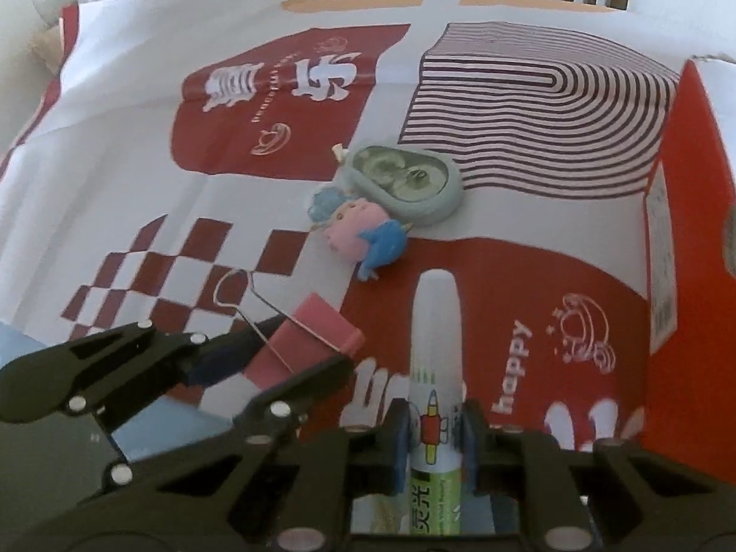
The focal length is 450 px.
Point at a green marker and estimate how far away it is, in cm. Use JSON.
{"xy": [437, 334], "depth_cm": 13.0}
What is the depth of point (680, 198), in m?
0.182
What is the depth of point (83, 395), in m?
0.126
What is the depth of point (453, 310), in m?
0.133
